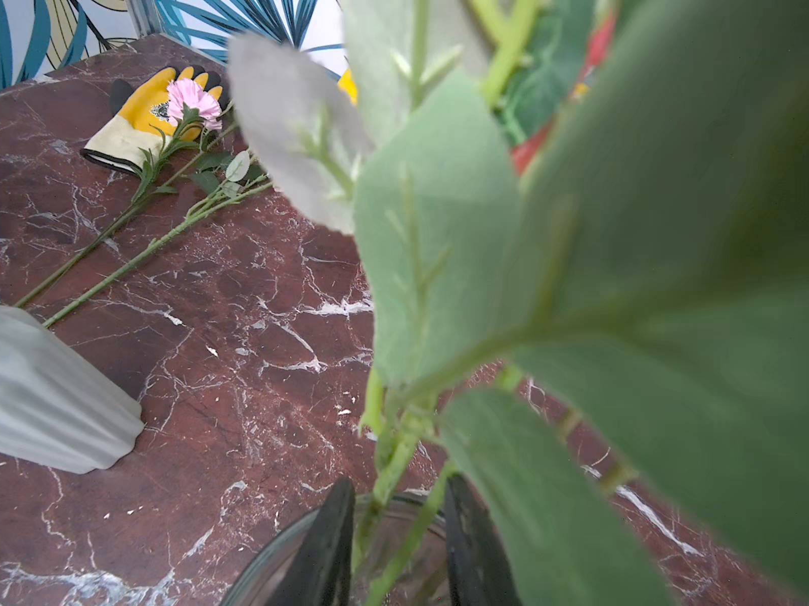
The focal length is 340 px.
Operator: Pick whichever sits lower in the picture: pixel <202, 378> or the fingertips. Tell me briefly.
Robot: The fingertips are lower in the picture.
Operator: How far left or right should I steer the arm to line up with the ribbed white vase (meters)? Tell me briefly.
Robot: From here, 0.198 metres left.
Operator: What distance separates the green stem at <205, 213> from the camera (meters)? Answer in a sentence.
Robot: It's roughly 0.413 metres from the lens.
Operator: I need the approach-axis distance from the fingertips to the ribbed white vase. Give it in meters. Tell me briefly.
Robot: 0.071 metres from the fingertips.
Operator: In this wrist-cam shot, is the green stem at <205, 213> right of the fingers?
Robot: No
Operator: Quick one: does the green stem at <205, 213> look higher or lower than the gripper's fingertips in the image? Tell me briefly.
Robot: The green stem at <205, 213> is higher in the image.
